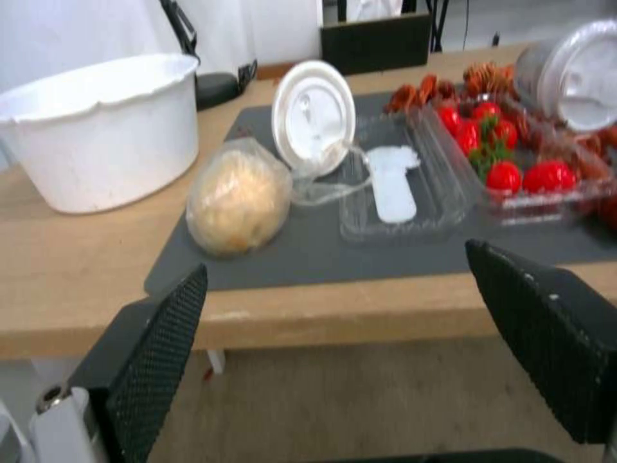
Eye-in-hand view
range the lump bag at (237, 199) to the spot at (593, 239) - 27.4 centimetres
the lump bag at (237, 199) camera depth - 25.4 centimetres
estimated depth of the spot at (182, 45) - 62.2 centimetres
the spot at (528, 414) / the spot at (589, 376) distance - 109.7 centimetres
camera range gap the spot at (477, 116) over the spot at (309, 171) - 5.8 centimetres
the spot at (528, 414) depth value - 91.3 centimetres
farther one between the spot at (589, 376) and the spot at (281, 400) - The spot at (281, 400)
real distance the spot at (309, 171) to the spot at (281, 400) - 84.0 centimetres
